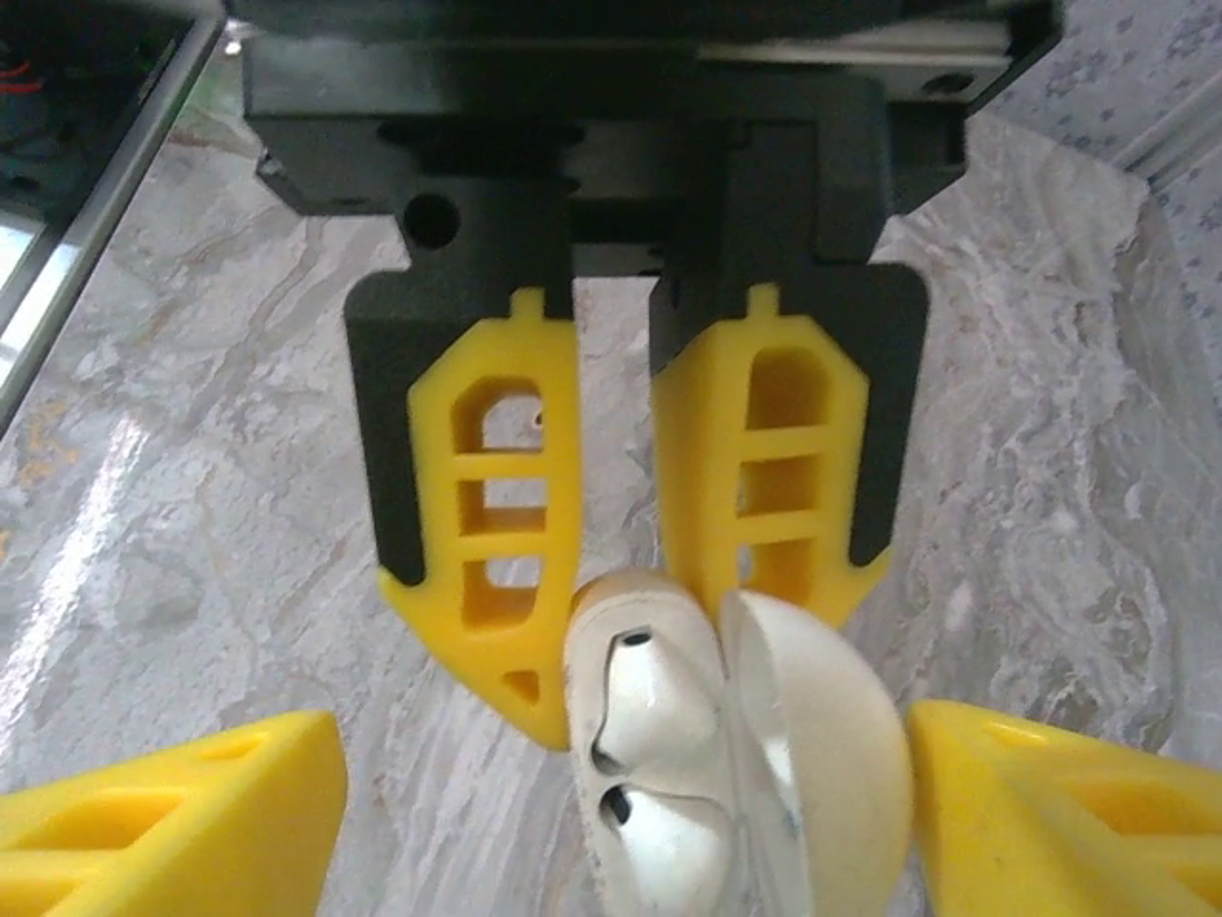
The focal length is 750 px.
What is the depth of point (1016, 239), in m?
0.553
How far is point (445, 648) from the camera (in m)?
0.095
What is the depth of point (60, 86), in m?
0.340
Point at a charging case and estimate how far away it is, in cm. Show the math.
Pixel: (745, 772)
Edges: (571, 744), (905, 744)
Size in the image = 905 - 571 = 334 px
Actual size ≈ 3.8 cm
Depth = focal length * actual size / size in the image = 750 * 3.8 / 334 = 8.5 cm
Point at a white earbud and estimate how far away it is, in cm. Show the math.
Pixel: (676, 839)
Edges: (625, 852), (732, 852)
Size in the image = 732 - 625 = 107 px
Actual size ≈ 1.3 cm
Depth = focal length * actual size / size in the image = 750 * 1.3 / 107 = 9.1 cm
